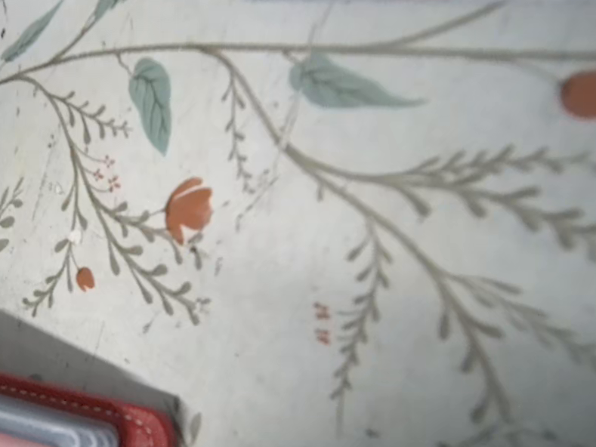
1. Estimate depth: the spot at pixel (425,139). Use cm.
8.8 cm
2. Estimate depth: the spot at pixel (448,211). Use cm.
8.5 cm
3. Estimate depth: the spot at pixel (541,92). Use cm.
8.4 cm
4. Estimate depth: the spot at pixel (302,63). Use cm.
10.0 cm
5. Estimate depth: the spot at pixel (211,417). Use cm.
9.0 cm
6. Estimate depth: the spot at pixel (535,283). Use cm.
7.9 cm
